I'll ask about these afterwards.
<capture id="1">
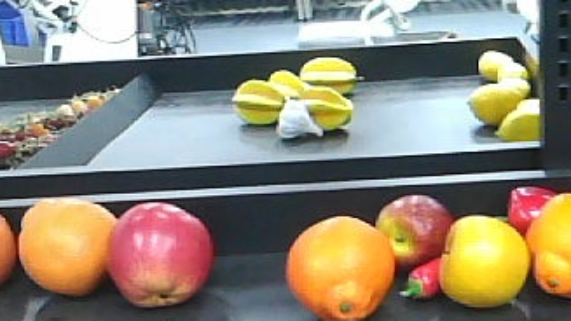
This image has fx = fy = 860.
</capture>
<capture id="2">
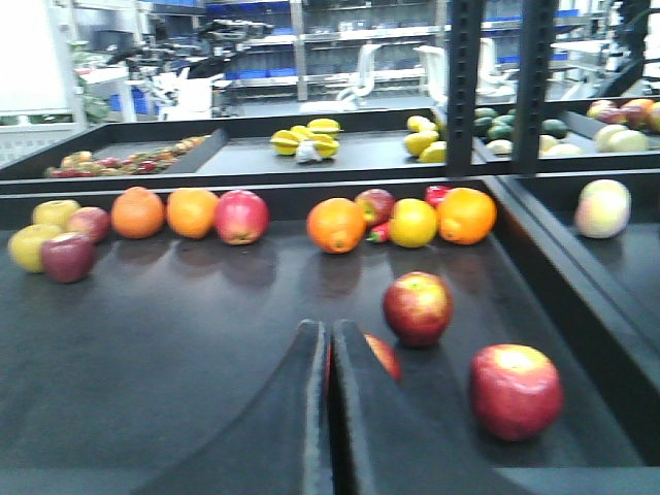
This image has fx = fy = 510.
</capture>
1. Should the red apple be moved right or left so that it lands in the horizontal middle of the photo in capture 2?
left
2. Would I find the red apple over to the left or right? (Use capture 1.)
left
